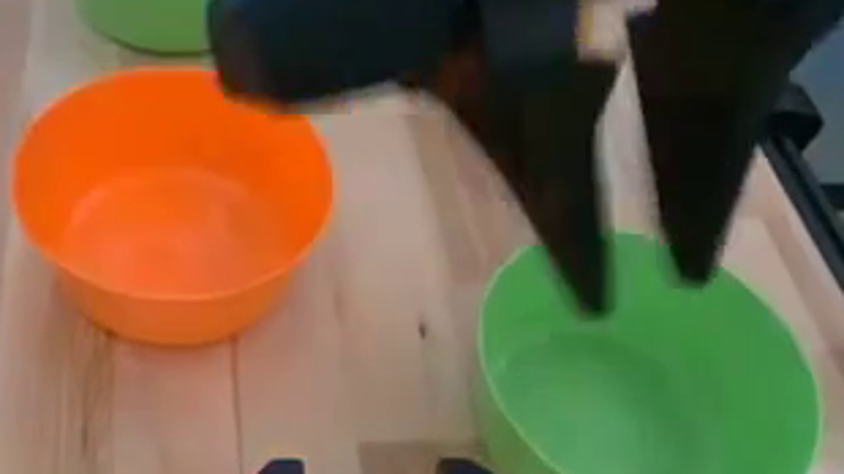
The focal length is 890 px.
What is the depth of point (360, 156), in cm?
40.8
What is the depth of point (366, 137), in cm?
41.6
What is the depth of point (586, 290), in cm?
22.4
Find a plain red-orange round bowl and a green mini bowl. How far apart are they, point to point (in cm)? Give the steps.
Plain red-orange round bowl: at (170, 183), depth ≈ 38.0 cm
Green mini bowl: at (649, 401), depth ≈ 34.6 cm
Difference across the image ≈ 21.4 cm
Depth difference = 38.0 - 34.6 = 3.4 cm
Straight-line distance = √(difference across the image² + depth difference²) = √(21.4² + 3.4²) = 21.7 cm
